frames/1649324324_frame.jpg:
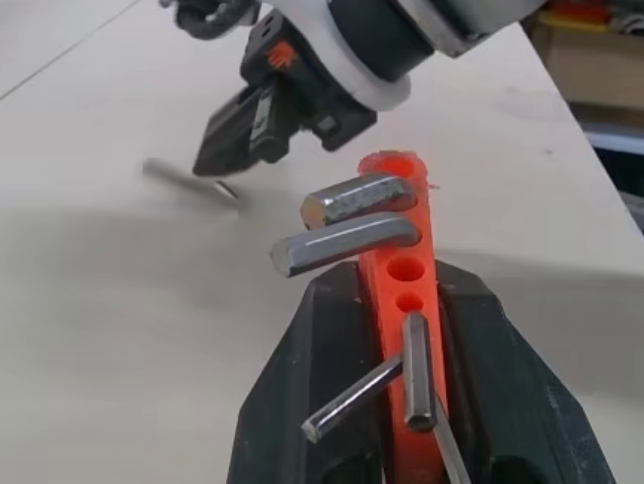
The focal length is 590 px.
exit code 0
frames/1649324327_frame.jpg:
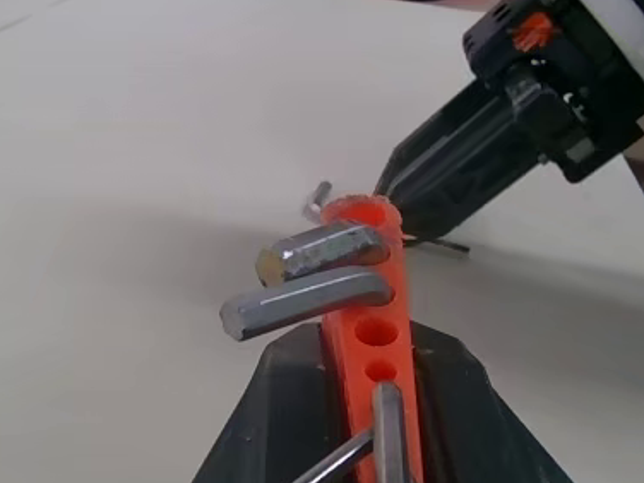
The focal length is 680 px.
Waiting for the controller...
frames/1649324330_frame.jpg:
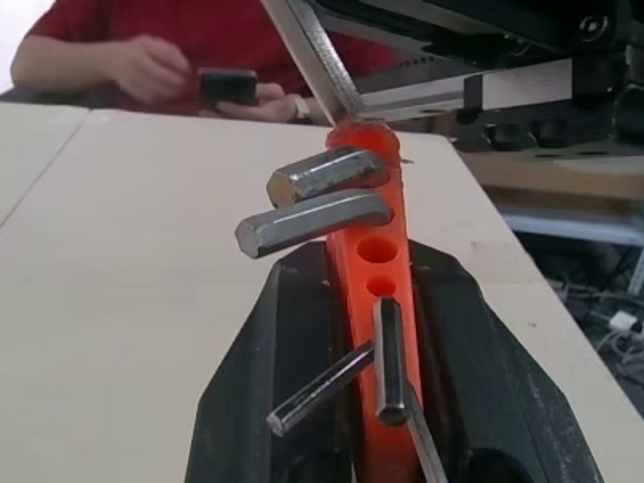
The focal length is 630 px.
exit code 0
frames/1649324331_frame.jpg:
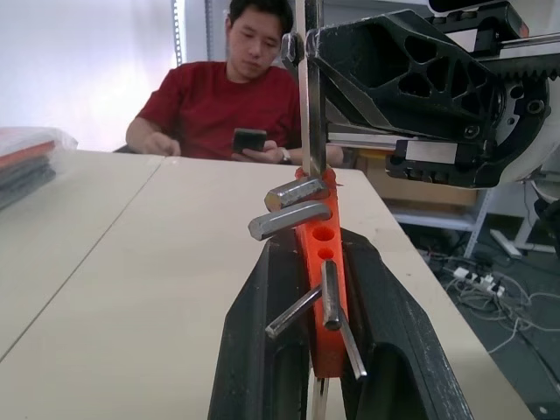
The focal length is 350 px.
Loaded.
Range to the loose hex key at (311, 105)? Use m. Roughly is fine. 0.08 m.
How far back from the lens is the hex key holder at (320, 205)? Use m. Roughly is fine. 0.08 m.
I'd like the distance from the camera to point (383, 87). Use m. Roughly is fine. 0.08 m.
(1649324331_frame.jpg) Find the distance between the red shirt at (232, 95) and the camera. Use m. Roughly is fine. 0.98 m.
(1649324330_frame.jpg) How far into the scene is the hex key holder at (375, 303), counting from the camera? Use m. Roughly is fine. 0.07 m.
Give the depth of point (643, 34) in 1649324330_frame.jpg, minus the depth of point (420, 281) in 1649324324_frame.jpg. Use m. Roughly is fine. 0.03 m.
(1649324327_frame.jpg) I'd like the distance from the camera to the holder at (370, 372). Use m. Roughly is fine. 0.07 m.
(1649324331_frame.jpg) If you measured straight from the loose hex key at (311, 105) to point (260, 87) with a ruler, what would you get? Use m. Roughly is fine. 0.96 m.
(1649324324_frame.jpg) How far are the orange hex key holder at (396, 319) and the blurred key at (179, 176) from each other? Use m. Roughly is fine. 0.25 m.
